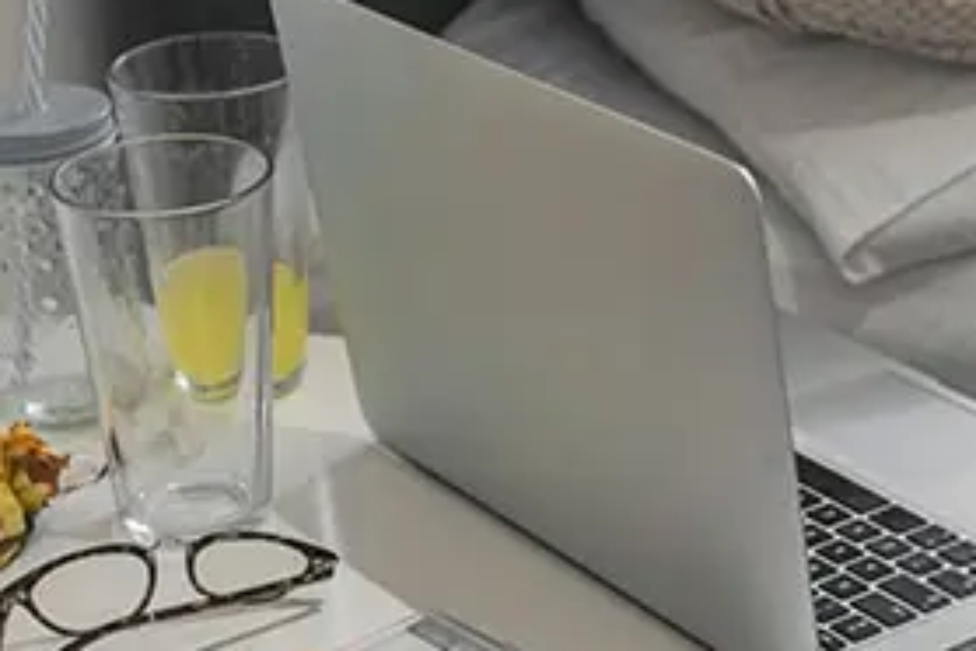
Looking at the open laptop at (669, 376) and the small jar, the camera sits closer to the open laptop.
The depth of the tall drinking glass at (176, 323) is 1.5 m.
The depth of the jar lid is 1.6 m.
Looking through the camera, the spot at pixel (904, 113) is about 1.8 m away.
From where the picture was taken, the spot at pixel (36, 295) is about 1.6 m away.
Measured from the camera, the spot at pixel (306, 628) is 1.5 m away.
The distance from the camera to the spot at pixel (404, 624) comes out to 1.5 m.
